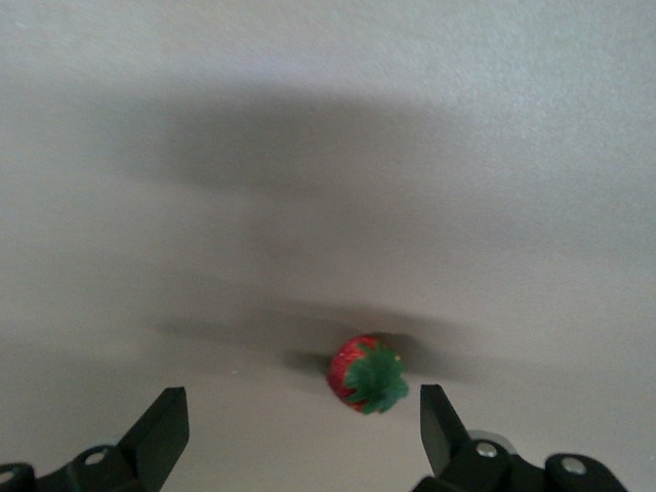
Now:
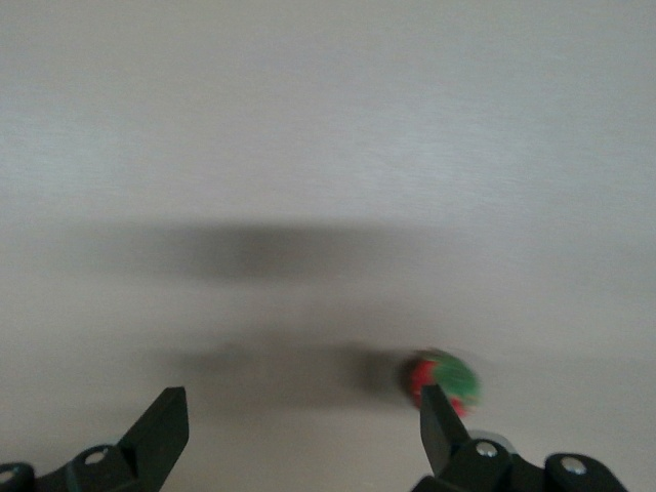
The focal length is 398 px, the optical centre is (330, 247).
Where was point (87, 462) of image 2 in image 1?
on the gripper
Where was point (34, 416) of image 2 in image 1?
[249, 327]
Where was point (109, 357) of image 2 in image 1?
[366, 269]
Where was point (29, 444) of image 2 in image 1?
[238, 357]
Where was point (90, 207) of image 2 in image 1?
[393, 38]
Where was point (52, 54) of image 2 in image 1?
out of view
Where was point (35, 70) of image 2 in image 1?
out of view
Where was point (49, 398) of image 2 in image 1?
[273, 309]
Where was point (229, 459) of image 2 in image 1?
[493, 411]
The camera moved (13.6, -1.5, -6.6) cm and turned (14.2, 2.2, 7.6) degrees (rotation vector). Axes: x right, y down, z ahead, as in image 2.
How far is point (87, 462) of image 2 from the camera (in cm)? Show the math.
In image 1: it moves with the camera, so can't triangulate
Estimated depth ≈ 10.1 cm
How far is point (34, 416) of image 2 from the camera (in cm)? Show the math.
In image 1: (249, 327)
Lens distortion: small
Without the rotation = (249, 327) rotated by (-14.2, -2.2, -7.6) degrees = (244, 451)
Parallax in x = 244 - 34 = 210 px
Pixels from centre = 244 - 330 = -86 px
Depth = (focal length * move right - pixels from centre * move ahead) / parallax = (398 * 13.6 - (-86) * (-6.6)) / 210 = (5412.8 - 567.6) / 210 = 4845.2 / 210 = 23.1 cm
